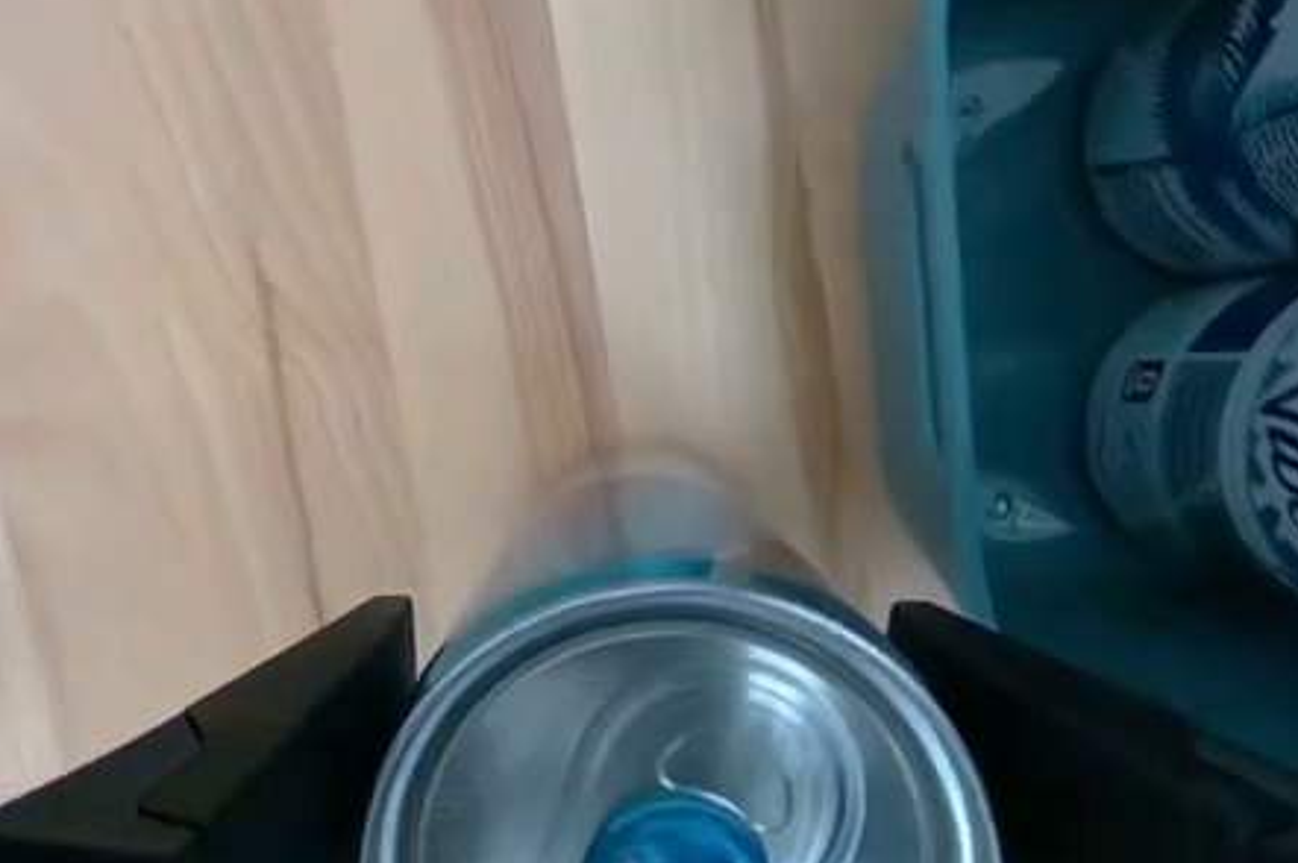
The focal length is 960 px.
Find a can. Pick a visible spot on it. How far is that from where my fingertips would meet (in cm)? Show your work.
Where the fingertips would meet: pixel (654, 625), depth ≈ 10.9 cm
Can: pixel (682, 799), depth ≈ 7.6 cm
Ahead = object depth - fingertip depth = 7.6 - 10.9 = -3.3 cm
Right of the fingertips ≈ -0.1 cm
Down from the fingertips ≈ 0.9 cm
Straight-line distance = √(ahead² + right² + down²) = √((-3.3)² + (-0.1)² + 0.9²) = 3.4 cm
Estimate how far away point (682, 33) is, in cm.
19.7
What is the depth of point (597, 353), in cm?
20.4
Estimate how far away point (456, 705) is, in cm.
7.8
